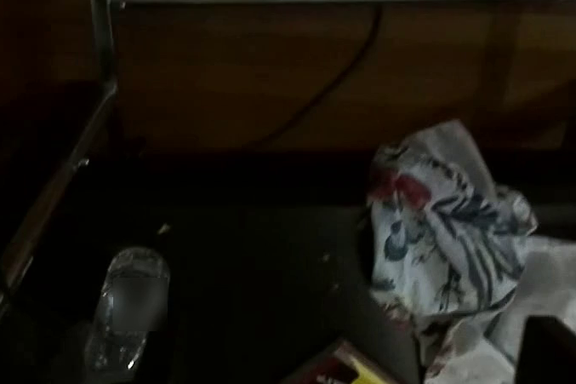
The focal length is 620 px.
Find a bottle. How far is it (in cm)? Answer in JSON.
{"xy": [131, 306], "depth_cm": 63.1}
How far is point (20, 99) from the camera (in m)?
1.03
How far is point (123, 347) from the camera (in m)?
0.65
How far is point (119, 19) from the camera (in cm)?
94.7
